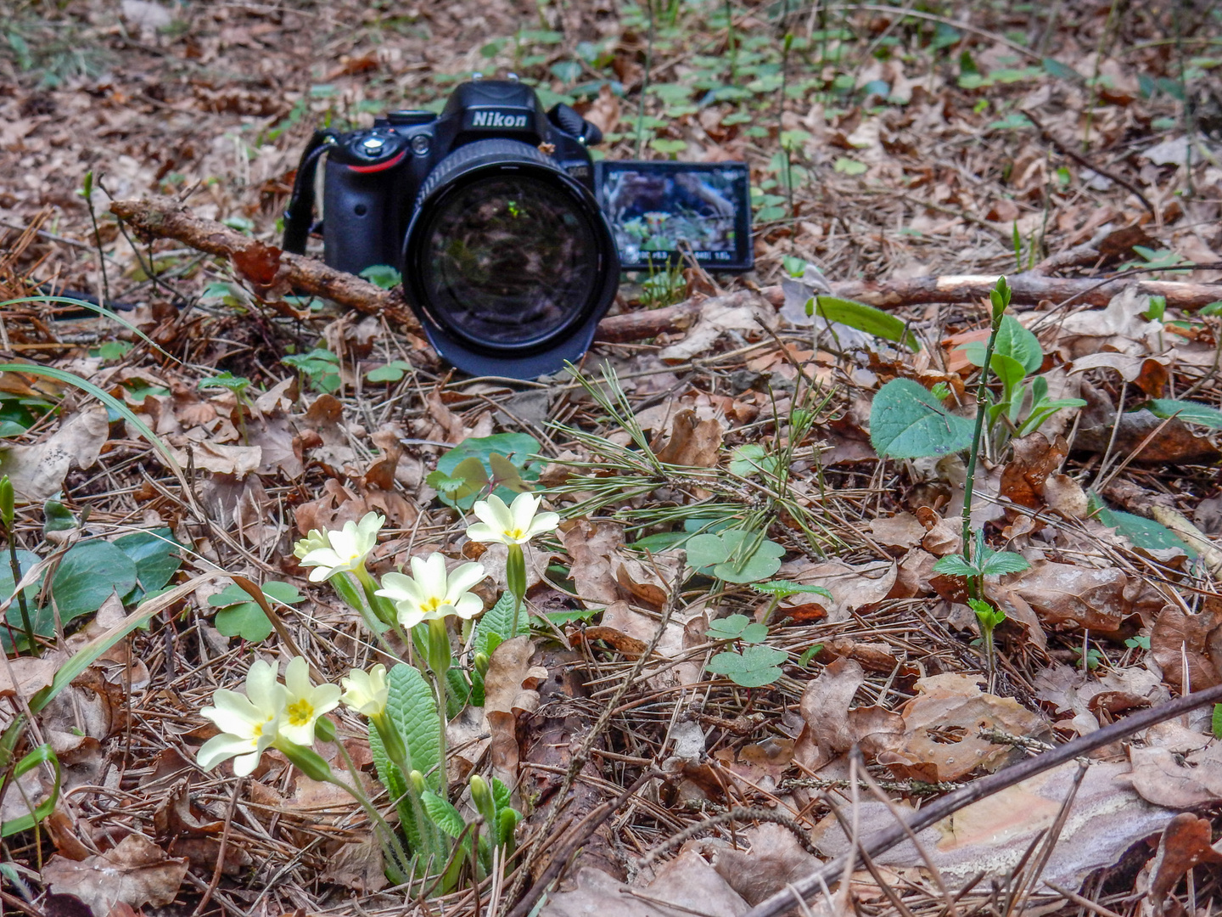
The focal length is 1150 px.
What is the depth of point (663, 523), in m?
0.383
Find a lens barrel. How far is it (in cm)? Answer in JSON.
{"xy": [508, 261], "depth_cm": 49.1}
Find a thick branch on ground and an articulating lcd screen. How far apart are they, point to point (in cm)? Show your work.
Thick branch on ground: pixel (261, 258), depth ≈ 47.9 cm
Articulating lcd screen: pixel (677, 213), depth ≈ 54.8 cm
Offset in the image plane ≈ 18.1 cm
Depth offset = 54.8 - 47.9 = 6.9 cm
Straight-line distance = sqrt(offset in the image plane^2 + depth offset^2) = sqrt(18.1^2 + 6.9^2) = 19.4 cm
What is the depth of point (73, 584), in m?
0.354
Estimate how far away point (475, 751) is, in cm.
30.6
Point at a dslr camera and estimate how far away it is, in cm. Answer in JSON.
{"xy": [511, 222], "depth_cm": 48.6}
